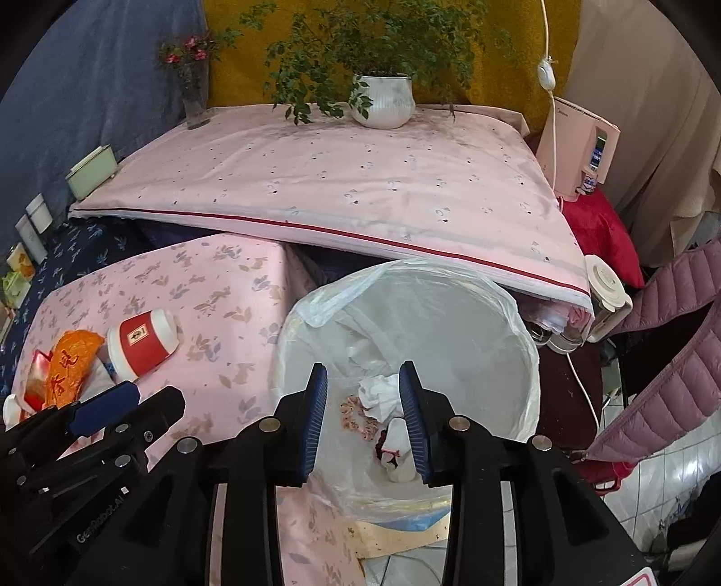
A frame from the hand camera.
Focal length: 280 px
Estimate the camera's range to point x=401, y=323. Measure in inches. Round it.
It's roughly 15in from the lens.

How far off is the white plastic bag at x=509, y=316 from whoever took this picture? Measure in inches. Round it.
Estimated at 10in.

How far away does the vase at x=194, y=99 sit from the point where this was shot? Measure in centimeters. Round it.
Approximately 71cm.

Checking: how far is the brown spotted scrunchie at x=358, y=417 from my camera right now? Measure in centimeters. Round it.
I'd estimate 40cm.

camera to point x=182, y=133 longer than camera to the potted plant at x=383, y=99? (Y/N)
Y

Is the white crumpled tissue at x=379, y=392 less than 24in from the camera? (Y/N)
Y

